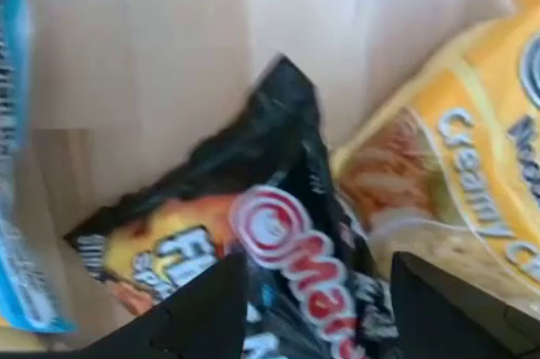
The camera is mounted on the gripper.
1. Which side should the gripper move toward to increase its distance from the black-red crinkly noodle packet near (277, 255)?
right
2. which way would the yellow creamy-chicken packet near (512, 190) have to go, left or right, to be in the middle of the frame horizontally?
left
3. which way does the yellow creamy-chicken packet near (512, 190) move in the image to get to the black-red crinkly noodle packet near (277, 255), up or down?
down
